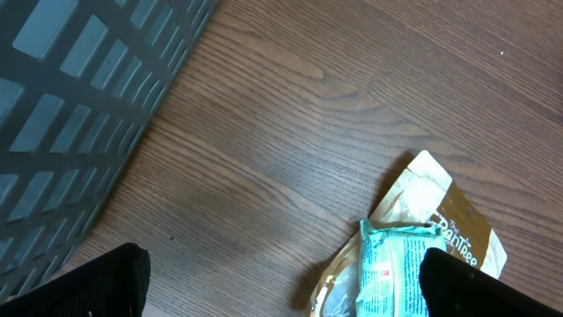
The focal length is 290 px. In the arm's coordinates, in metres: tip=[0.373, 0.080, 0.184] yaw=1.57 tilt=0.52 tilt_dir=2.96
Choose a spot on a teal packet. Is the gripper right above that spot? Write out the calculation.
Teal packet: at (393, 246)
Where the gripper would land: (262, 202)
Error right in the picture ~ 0.114 m
Error up in the picture ~ -0.035 m
Picture right, in the arm's axes = (cos(yaw), sin(yaw)) = (cos(1.57), sin(1.57)) = (0.001, 1.000)
Picture up, in the arm's axes = (-sin(yaw), cos(yaw)) = (-1.000, 0.001)
Move = error right * picture right + error up * picture up = 0.114 * (0.001, 1.000) + (-0.035) * (-1.000, 0.001) = (0.035, 0.114) m
Goal = tip + move = (0.373, 0.080) + (0.035, 0.114) = (0.408, 0.194) m
Length of the move = sqrt(0.035**2 + 0.114**2) = 0.119 m
Lined up (within 0.02 m)? 0.119 >= 0.02, so no
